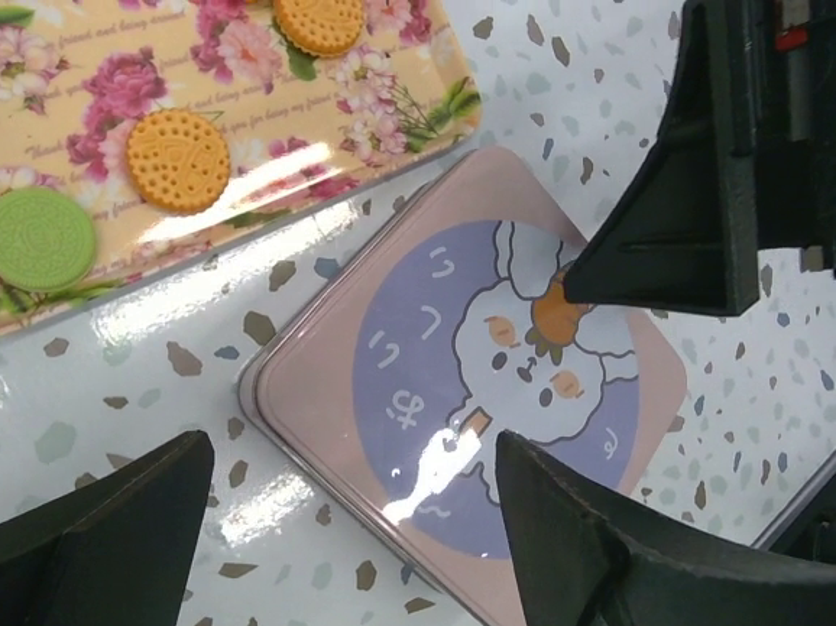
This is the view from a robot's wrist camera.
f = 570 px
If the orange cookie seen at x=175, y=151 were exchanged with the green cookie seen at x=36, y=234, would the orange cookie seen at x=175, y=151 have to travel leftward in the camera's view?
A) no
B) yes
B

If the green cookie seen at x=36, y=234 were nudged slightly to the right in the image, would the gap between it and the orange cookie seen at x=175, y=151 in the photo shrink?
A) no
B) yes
B

